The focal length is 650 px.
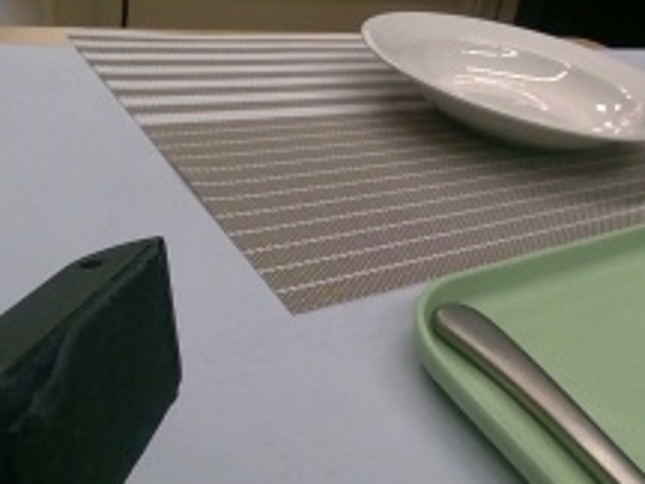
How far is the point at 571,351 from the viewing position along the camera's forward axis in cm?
21.6

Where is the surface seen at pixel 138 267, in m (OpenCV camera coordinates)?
(-0.023, 0.003, 0.085)

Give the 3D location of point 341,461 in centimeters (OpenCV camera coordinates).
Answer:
(0.6, 5.8, 17.0)

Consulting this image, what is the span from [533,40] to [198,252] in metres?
0.351

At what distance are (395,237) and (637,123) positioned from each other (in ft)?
0.684

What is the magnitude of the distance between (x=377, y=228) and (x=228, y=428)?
122 mm

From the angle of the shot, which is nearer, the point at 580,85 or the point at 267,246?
the point at 267,246

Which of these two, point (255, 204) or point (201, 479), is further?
point (255, 204)

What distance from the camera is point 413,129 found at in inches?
14.64

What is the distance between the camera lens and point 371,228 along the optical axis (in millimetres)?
273

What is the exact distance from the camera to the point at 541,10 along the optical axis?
66.23 inches

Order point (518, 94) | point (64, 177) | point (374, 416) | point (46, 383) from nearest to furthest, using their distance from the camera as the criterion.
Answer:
point (46, 383), point (374, 416), point (64, 177), point (518, 94)

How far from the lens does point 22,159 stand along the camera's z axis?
0.920 ft

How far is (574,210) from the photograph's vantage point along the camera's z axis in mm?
315

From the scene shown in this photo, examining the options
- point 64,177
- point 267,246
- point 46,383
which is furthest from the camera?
point 64,177

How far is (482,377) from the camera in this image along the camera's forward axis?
0.195 metres

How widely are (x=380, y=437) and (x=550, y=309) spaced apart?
0.094 meters

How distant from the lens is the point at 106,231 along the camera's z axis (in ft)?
0.809

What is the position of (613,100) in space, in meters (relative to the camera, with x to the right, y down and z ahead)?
(0.199, -0.098, 0.423)

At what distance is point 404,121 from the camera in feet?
1.253

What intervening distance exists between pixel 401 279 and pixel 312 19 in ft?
5.447

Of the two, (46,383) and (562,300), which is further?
(562,300)

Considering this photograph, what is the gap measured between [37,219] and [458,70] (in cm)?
30.4
